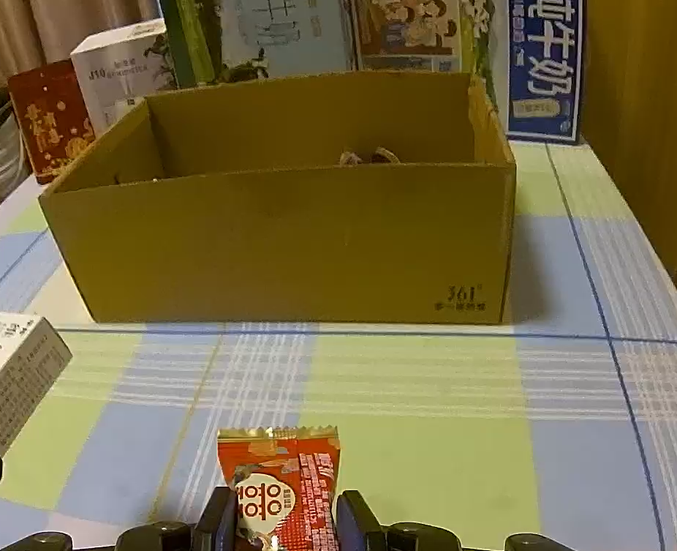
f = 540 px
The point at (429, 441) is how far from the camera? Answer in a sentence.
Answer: In this image, the depth of the point at (429, 441) is roughly 0.32 m.
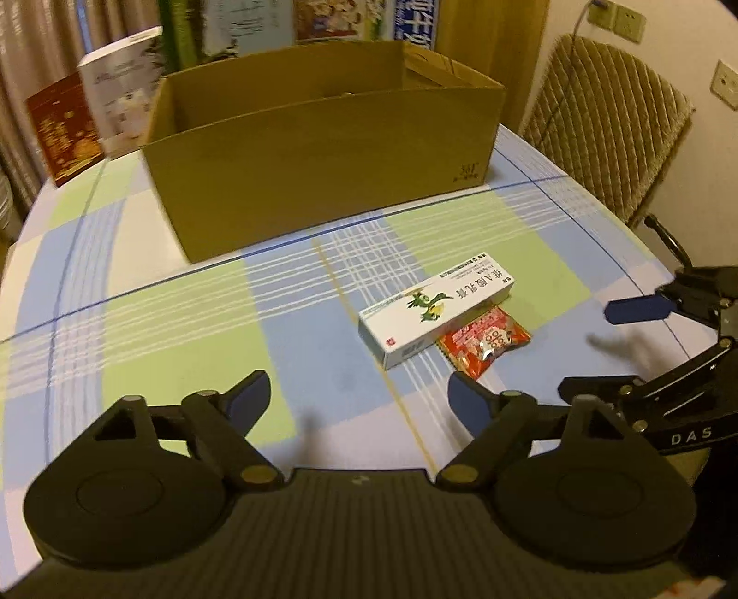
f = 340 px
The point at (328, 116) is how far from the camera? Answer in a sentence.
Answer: In this image, the depth of the point at (328, 116) is roughly 0.24 m.
